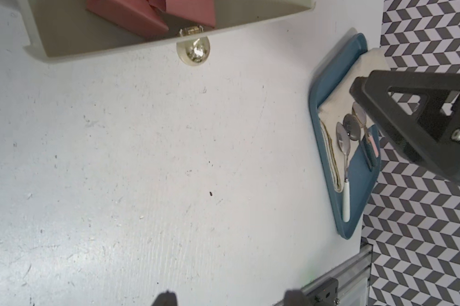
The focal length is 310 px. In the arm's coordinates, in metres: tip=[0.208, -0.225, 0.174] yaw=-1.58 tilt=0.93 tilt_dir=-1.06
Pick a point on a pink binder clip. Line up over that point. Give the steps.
Pink binder clip: at (117, 2)
Where the gripper would land: (215, 298)
Offset right in the picture ~ 0.041 m, after correcting for the viewing angle (in raw pixels, the point is left of the landing spot)
Offset up in the picture ~ 0.116 m
Picture right, in the arm's axes = (cos(yaw), sin(yaw)) = (cos(-1.58), sin(-1.58)) = (-0.009, -1.000)
Picture up, in the arm's axes = (-sin(yaw), cos(yaw)) = (1.000, -0.009)
Move = offset right * picture right + offset up * picture up = 0.041 * (-0.009, -1.000) + 0.116 * (1.000, -0.009) = (0.116, -0.042) m
Goal = tip + move = (0.208, -0.225) + (0.116, -0.042) = (0.324, -0.267) m
Distance to move = sqrt(0.116**2 + (-0.042)**2) = 0.123 m
Lined up before moving (within 0.02 m)? 0.123 >= 0.02, so no
